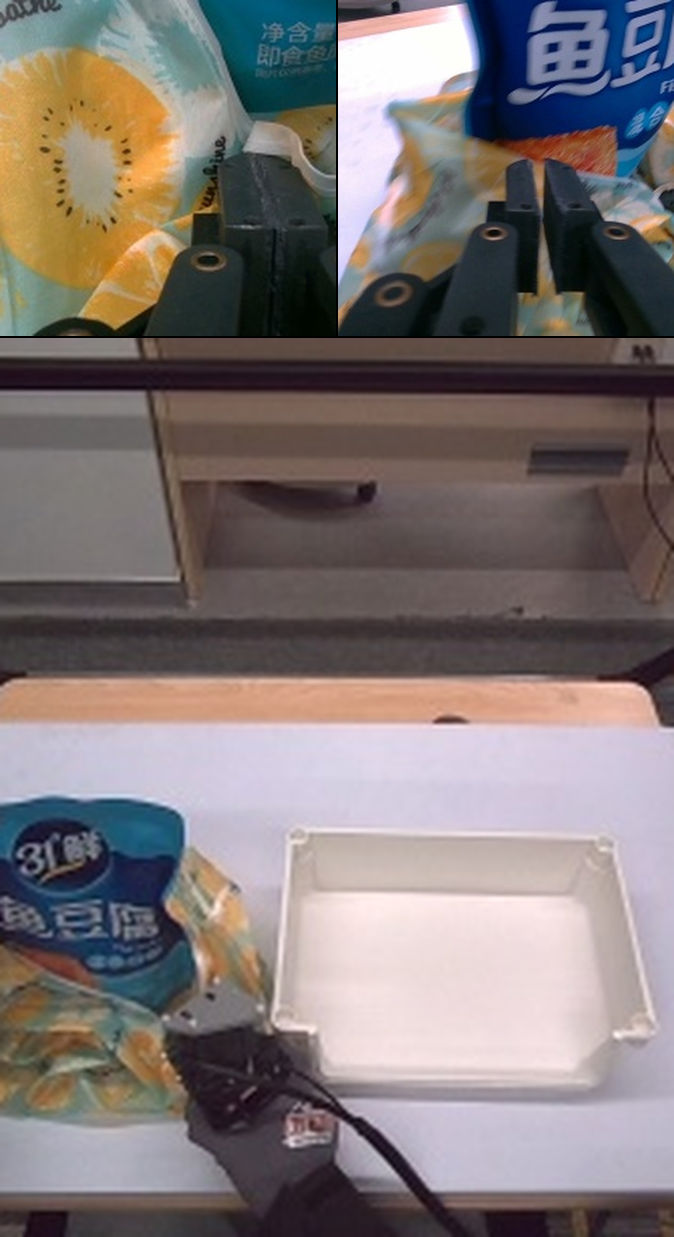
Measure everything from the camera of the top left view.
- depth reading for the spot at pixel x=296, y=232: 7.5 cm.
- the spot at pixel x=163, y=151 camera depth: 11.3 cm.
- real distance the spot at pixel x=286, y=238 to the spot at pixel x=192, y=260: 1.8 cm.
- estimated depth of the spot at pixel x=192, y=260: 7.1 cm.
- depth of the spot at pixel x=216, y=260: 7.1 cm.
